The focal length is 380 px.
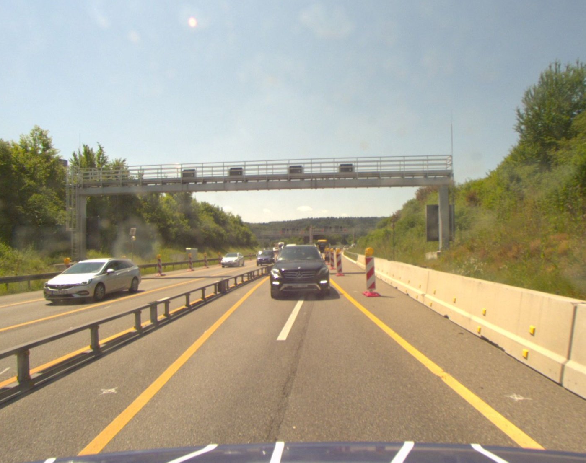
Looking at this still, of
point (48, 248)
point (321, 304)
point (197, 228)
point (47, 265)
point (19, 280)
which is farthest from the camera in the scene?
point (197, 228)

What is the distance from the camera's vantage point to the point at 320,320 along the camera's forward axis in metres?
8.73

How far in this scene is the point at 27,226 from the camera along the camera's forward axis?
27.0 meters

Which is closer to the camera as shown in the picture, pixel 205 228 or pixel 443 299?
pixel 443 299

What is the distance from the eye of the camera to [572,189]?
1648cm

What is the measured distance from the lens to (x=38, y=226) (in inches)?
1138

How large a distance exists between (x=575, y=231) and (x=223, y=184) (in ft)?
64.8

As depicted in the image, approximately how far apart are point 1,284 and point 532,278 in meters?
21.0

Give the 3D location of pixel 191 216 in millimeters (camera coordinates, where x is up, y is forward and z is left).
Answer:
(2555, 66041, 17816)

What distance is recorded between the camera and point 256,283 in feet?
63.3

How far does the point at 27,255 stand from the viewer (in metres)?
24.6

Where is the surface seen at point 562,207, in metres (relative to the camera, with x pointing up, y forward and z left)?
(0.91, 15.72, -10.73)

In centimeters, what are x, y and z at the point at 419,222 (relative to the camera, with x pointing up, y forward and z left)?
(76, 3493, -1127)

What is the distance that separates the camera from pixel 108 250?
3428 cm

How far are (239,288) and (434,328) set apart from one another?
34.0ft

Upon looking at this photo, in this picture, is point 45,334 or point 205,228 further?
point 205,228

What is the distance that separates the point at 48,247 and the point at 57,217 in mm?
2825

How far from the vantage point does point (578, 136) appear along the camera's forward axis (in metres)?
25.4

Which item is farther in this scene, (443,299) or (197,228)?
(197,228)

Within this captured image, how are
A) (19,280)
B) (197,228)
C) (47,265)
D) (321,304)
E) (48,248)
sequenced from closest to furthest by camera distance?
1. (321,304)
2. (19,280)
3. (47,265)
4. (48,248)
5. (197,228)

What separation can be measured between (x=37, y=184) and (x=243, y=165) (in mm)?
17235

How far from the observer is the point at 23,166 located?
28.7 metres

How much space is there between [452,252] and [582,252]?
33.7ft
